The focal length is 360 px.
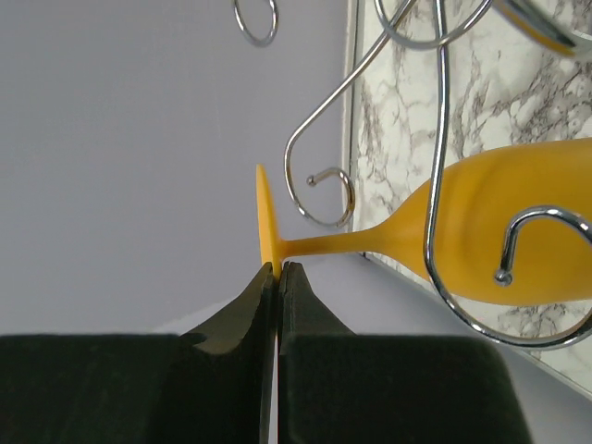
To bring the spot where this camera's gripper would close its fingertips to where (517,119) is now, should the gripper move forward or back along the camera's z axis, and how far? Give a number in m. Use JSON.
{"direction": "forward", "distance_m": 0.260}

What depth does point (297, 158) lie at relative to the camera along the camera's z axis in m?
0.649

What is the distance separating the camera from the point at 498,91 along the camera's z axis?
0.419m

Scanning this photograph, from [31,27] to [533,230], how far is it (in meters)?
0.509

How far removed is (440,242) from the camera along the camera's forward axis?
0.150 m

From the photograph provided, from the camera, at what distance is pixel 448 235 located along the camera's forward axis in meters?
0.148

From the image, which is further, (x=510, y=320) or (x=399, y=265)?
(x=399, y=265)

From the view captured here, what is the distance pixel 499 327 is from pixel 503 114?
0.287 metres

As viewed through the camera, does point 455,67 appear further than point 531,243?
Yes

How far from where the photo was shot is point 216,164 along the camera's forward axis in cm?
56.9

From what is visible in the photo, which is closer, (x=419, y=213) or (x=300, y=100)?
(x=419, y=213)

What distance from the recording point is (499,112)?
0.424 meters

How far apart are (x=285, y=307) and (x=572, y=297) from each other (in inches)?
5.17

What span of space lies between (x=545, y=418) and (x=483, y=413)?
0.547m

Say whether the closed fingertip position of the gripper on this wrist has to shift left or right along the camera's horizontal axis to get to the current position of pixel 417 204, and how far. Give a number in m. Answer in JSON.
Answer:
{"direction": "right", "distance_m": 0.058}

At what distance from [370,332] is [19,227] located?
514 mm

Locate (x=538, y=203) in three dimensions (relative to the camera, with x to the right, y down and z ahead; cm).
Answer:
(9.2, -0.9, 13.7)

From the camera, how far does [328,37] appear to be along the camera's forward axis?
591 millimetres

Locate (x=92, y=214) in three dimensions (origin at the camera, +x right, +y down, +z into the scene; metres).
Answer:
(-0.284, -0.018, 0.496)

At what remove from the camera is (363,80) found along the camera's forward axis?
1.955 ft

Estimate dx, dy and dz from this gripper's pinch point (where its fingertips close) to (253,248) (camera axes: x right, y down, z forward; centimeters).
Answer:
(-7.7, 2.1, 52.2)

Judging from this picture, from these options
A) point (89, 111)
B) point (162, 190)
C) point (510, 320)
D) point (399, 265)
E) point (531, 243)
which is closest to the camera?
point (531, 243)

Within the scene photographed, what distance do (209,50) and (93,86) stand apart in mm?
158

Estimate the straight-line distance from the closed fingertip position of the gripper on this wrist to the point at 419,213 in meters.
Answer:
0.063

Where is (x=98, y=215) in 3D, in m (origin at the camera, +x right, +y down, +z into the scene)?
(-0.279, -0.015, 0.500)

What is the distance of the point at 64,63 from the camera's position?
1.372 feet

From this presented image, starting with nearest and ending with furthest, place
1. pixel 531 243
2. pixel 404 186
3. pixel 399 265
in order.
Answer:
pixel 531 243 < pixel 404 186 < pixel 399 265
